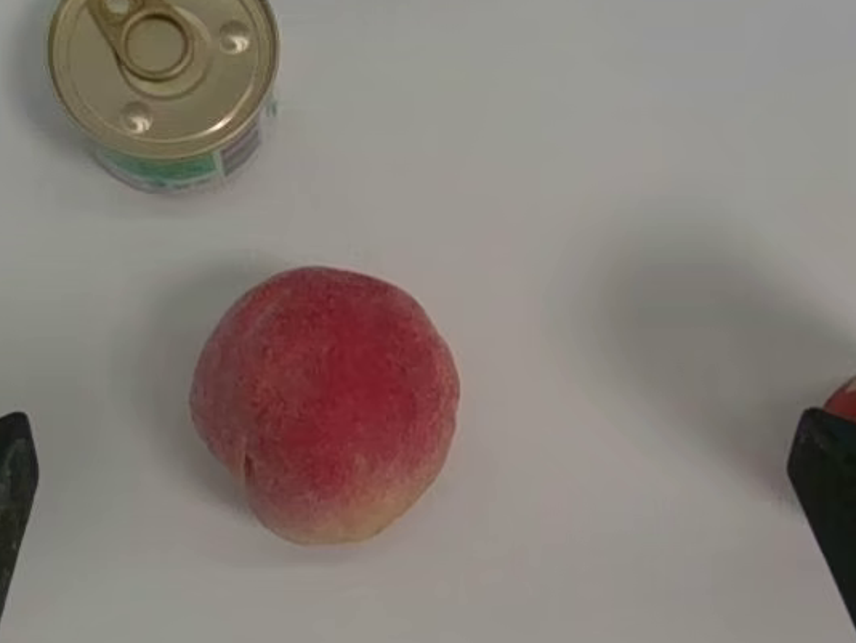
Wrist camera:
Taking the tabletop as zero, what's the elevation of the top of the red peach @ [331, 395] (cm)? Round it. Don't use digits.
Seven centimetres
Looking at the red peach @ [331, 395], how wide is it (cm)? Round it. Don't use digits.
Six centimetres
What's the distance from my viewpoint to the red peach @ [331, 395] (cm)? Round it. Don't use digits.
Twenty-five centimetres
